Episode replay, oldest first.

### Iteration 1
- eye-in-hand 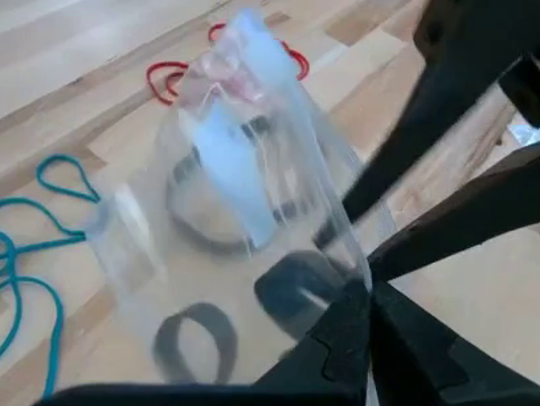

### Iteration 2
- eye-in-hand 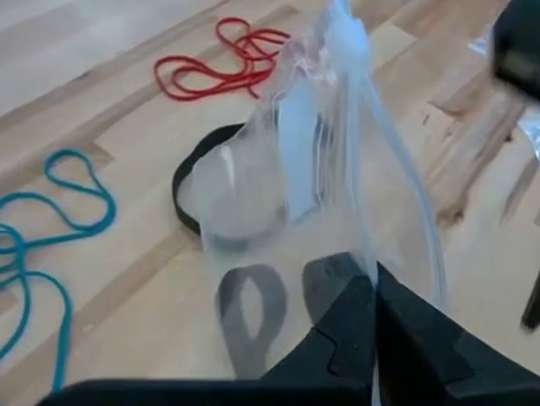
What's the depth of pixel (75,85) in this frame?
14.1 inches

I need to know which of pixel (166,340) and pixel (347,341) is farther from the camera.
pixel (166,340)

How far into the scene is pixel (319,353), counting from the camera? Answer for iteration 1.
2.5 inches

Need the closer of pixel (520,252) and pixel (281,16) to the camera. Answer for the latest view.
pixel (520,252)

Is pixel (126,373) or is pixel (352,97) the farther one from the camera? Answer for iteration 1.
pixel (352,97)

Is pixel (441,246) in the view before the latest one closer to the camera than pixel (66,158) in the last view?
yep

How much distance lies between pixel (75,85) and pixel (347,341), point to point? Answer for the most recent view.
13.9 inches

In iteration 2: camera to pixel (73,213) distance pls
11.4 inches

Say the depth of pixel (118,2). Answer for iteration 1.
17.1 inches

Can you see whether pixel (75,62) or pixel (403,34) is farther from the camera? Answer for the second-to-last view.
pixel (403,34)

